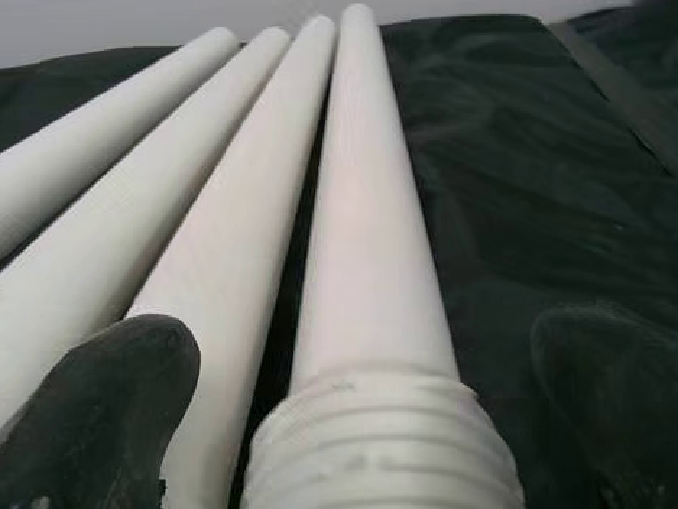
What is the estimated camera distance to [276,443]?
8.6 centimetres

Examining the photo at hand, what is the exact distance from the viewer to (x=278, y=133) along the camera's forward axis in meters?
0.201

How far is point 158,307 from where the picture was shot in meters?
0.124

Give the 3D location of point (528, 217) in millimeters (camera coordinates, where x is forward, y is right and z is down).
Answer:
(202, 64, -13)

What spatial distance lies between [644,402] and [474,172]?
0.558ft

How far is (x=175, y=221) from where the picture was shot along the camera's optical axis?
17.0cm

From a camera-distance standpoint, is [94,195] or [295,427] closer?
[295,427]

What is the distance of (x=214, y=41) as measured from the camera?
330 mm

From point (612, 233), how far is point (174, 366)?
15.5cm

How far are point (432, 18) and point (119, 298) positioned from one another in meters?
0.344

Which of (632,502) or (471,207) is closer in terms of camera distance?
(632,502)

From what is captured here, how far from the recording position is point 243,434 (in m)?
0.108

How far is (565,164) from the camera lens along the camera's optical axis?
0.776ft

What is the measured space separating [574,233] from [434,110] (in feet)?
0.404

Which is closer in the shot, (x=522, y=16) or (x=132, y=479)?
(x=132, y=479)

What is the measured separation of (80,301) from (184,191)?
5.9 centimetres

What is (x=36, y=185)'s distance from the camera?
0.594 feet

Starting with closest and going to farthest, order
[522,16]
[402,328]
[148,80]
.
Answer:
[402,328]
[148,80]
[522,16]

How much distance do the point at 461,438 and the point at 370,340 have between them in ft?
0.095

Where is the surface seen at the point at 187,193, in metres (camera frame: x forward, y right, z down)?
(0.179, -0.047, -0.019)

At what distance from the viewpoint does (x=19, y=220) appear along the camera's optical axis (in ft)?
0.570

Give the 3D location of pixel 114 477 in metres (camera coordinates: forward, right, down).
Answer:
(0.067, -0.026, 0.026)

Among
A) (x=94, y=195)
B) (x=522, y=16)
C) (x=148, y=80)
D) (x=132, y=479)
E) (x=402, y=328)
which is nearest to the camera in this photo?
(x=132, y=479)
